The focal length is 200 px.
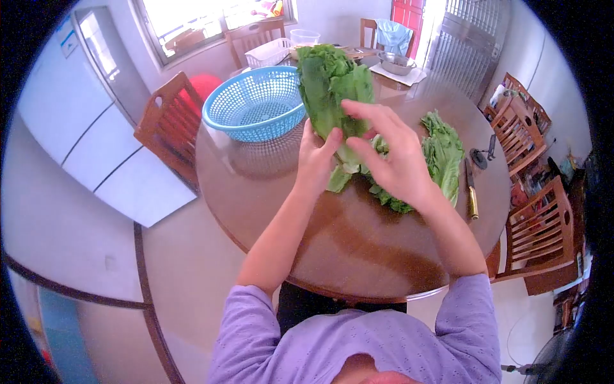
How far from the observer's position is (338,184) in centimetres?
42.1

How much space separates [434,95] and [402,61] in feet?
6.591

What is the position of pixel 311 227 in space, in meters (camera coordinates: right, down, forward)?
(0.026, 0.050, 0.427)

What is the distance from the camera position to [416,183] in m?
0.191

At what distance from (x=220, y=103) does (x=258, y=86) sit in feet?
0.473

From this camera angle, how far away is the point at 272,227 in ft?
1.054

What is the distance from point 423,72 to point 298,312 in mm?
1175

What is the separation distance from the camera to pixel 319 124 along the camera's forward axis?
0.918 feet

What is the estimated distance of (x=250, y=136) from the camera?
0.453 metres

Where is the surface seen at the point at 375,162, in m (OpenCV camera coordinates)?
(0.085, -0.047, 0.206)

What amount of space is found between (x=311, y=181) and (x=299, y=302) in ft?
1.295

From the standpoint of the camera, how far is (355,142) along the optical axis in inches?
8.38

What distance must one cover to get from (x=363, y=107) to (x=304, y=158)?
13.4 centimetres

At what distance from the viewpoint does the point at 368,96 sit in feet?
0.805

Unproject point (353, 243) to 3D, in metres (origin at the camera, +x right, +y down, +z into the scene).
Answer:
(0.120, 0.088, 0.420)

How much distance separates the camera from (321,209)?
0.428 metres

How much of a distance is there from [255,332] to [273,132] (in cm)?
42.8

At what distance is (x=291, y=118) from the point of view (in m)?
0.442
